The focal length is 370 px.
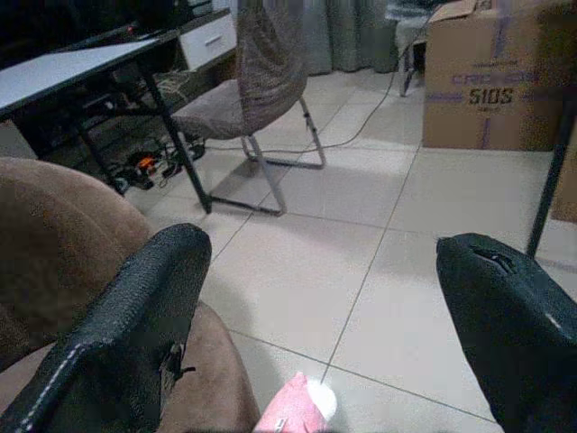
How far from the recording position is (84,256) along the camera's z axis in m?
0.579

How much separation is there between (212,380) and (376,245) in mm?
786

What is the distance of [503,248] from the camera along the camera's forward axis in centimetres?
8.3

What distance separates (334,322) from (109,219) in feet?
2.193

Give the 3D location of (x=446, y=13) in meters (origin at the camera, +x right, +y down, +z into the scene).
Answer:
(0.575, -0.745, 1.348)

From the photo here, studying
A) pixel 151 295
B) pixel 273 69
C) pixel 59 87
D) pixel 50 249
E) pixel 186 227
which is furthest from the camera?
pixel 273 69

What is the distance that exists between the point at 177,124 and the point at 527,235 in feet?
4.176

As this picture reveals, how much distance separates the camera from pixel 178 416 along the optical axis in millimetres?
515

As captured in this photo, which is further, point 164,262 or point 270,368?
point 270,368

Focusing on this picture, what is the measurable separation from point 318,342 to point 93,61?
105.0cm

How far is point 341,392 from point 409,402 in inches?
6.10

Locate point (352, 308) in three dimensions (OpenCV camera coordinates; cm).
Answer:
(17.9, 25.9, 105.2)

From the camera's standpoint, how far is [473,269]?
81mm

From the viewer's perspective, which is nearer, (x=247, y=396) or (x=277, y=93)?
(x=247, y=396)

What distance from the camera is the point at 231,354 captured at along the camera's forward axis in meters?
0.631

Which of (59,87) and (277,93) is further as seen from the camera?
(277,93)

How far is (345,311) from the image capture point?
105.0 cm

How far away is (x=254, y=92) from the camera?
3.888ft

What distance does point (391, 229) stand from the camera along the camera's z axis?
50.02 inches

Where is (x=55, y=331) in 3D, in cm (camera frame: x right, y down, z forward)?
(-42.4, 20.6, 66.7)

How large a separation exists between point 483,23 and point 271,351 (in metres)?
1.262

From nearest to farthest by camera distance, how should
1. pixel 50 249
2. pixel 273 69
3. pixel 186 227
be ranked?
pixel 186 227 → pixel 50 249 → pixel 273 69

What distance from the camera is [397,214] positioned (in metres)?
1.323
